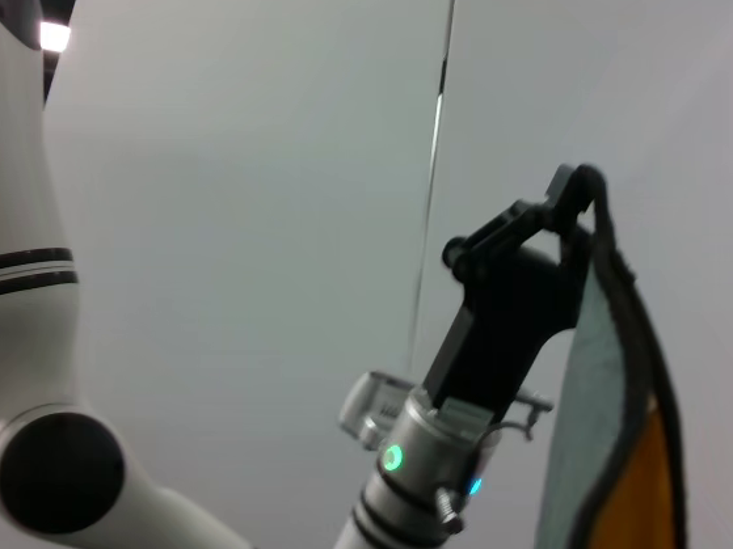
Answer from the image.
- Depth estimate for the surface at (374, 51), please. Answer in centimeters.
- Looks like 82.6 cm.
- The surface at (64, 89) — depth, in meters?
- I'd estimate 0.769 m.
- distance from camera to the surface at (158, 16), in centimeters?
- Somewhere near 80.9 cm.
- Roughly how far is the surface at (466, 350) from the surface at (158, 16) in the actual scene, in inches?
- Roughly 22.3 in.
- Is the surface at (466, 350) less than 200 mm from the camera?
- No.
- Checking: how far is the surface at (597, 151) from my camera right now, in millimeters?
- About 822 mm from the camera.
